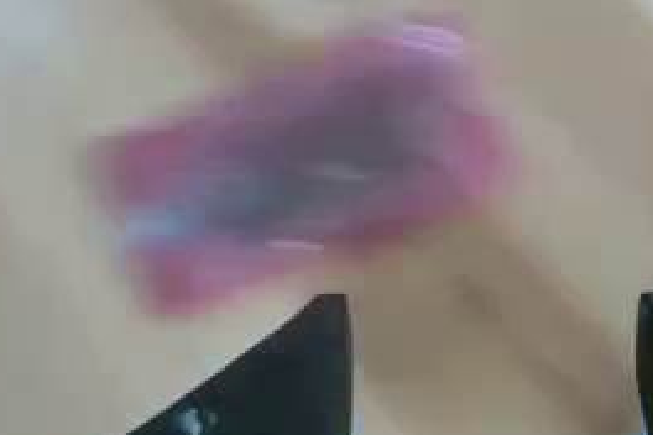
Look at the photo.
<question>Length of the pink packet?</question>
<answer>Around 11.1 centimeters.</answer>
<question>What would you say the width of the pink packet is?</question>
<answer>Around 5.7 centimeters.</answer>
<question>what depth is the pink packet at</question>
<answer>Around 23.0 centimeters.</answer>
